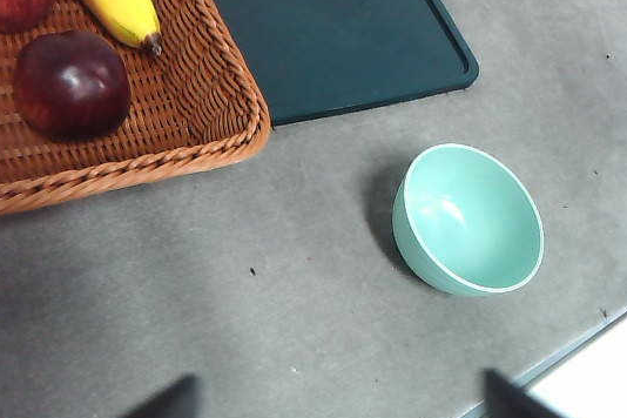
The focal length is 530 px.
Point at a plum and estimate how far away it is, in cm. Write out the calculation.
Position in the image: (73, 82)
Endpoints: (13, 95), (127, 78)
Apparent size = √((127 - 13)² + (95 - 78)²) = 115 px
Real size ≈ 6.1 cm
Distance from the camera = focal length × real size / apparent size = 530 × 6.1 / 115 = 28.1 cm
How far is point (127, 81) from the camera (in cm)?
31.0
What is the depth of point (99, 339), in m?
0.305
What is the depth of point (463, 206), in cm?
44.6
